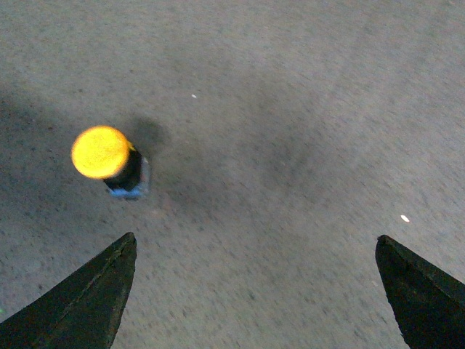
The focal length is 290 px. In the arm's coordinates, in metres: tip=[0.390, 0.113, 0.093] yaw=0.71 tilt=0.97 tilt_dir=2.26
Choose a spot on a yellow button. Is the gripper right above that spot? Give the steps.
Yellow button: at (100, 148)
Going straight down, the gripper lands at: (236, 283)
Gap right in the image ≈ -0.090 m
Gap up in the image ≈ 0.072 m
Image right, in the arm's axes = (cos(yaw), sin(yaw)) = (cos(0.71), sin(0.71)) = (0.758, 0.652)
Image up, in the arm's axes = (-sin(yaw), cos(yaw)) = (-0.652, 0.758)
Move = gap right · image right + gap up · image up = -0.090 · (0.758, 0.652) + 0.072 · (-0.652, 0.758) = (-0.115, -0.004) m
New position = tip + move = (0.390, 0.113) + (-0.115, -0.004) = (0.275, 0.109) m
Length of the move = √((-0.115)² + (-0.004)²) = 0.115 m
Lined up (within 0.02 m)? 0.115 ≥ 0.02, so no
